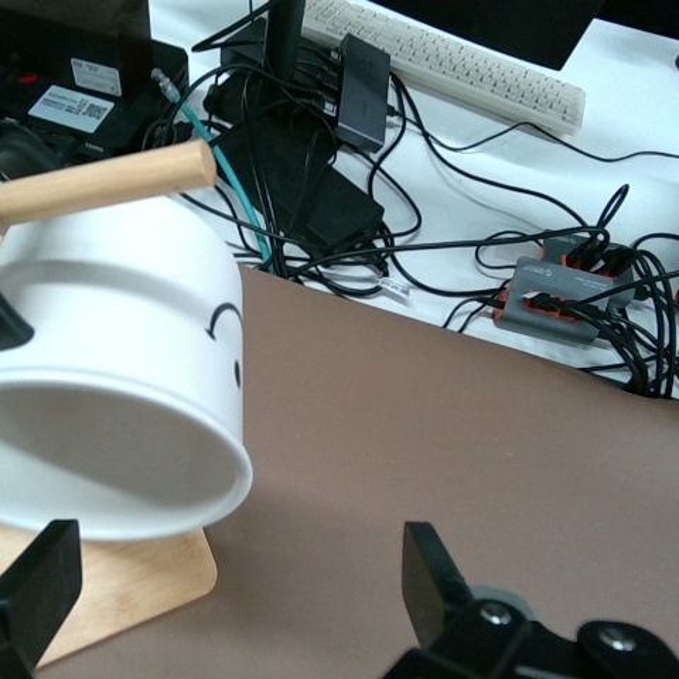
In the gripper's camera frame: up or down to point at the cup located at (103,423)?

up

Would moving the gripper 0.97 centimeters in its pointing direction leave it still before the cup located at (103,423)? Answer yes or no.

yes

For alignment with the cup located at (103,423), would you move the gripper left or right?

left

